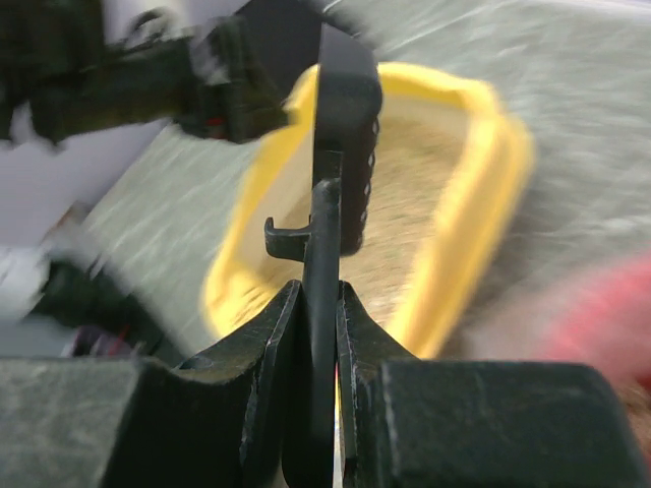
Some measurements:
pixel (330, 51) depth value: 173mm
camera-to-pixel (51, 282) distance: 485mm
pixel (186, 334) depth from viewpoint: 559mm
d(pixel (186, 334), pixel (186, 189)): 251mm
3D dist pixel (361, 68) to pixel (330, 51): 19mm
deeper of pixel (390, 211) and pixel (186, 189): pixel (186, 189)
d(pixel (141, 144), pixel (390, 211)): 548mm
